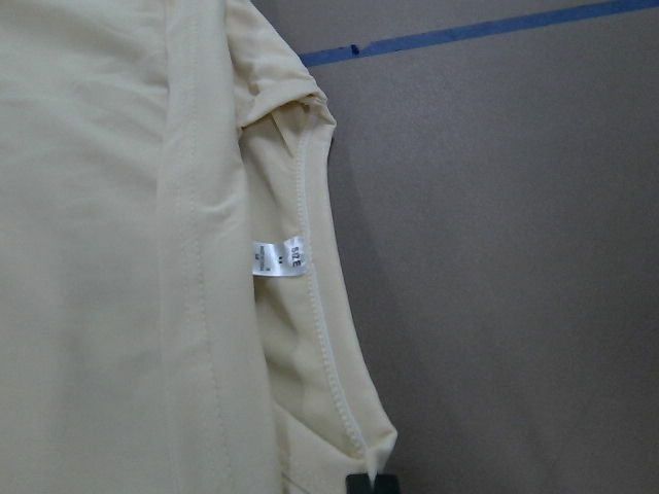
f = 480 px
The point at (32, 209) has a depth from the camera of 231 mm.
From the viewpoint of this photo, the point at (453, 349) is 204 mm away.
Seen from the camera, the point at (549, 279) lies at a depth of 213 mm.
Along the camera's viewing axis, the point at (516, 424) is 191 mm out.
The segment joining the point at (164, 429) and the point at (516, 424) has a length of 141 mm.
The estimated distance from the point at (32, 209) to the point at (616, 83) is 306 mm.
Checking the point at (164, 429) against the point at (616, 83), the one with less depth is the point at (164, 429).
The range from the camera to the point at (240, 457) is 168 mm.
